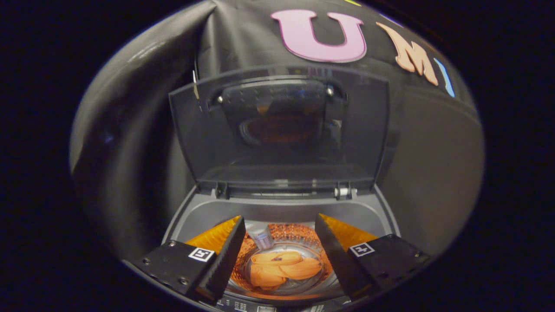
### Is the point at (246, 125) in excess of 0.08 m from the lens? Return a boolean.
True

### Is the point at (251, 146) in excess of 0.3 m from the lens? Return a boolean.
False

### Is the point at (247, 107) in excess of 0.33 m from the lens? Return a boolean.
False

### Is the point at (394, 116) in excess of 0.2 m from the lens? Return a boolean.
True

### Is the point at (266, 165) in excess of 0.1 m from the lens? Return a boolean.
True

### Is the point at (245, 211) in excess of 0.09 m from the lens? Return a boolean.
True

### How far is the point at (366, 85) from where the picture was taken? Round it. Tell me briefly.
0.14 m.

